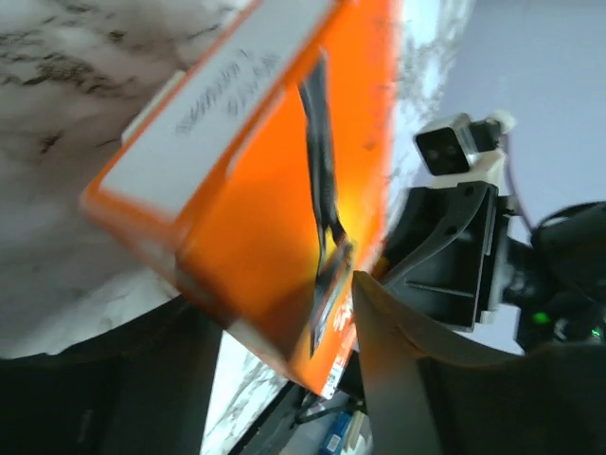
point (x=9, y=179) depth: 9.6 cm
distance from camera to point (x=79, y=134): 10.8 cm
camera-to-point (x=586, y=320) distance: 28.4 cm
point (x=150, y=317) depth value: 9.5 cm
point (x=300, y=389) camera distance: 47.1 cm
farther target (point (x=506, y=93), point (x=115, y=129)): point (x=506, y=93)
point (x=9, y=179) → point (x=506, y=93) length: 67.9 cm
